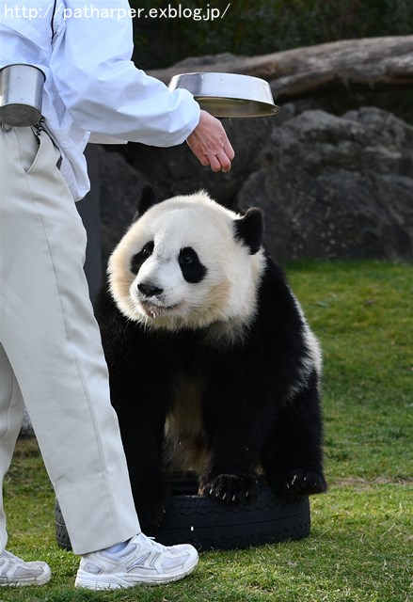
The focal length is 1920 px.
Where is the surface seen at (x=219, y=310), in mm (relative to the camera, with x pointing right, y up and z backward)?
(48, -36, -6934)

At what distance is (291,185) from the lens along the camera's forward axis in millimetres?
20047

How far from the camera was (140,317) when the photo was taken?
22.0 feet

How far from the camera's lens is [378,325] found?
15.6m

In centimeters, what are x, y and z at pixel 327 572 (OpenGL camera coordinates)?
(37, -82, -582)

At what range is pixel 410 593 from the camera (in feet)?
18.0

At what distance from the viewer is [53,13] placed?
515cm

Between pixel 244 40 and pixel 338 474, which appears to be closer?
pixel 338 474

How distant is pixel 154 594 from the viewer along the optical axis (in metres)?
5.27

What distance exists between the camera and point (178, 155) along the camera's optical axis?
21.1 m

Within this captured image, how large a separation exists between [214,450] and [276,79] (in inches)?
462

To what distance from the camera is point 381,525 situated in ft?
23.8

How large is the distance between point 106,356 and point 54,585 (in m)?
1.40

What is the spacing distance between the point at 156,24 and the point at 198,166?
5930 millimetres

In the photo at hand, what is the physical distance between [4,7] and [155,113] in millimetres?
503

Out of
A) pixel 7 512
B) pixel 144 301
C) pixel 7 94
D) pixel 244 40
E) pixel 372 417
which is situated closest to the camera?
pixel 7 94

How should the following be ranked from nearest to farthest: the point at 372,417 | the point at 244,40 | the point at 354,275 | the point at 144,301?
the point at 144,301 → the point at 372,417 → the point at 354,275 → the point at 244,40

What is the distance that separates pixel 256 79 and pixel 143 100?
1791mm

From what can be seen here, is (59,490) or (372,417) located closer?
(59,490)

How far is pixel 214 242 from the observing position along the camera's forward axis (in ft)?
22.6

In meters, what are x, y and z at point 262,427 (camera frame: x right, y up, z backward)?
(0.20, -0.46, -6.91)

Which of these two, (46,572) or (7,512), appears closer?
(46,572)

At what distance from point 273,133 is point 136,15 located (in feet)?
6.82
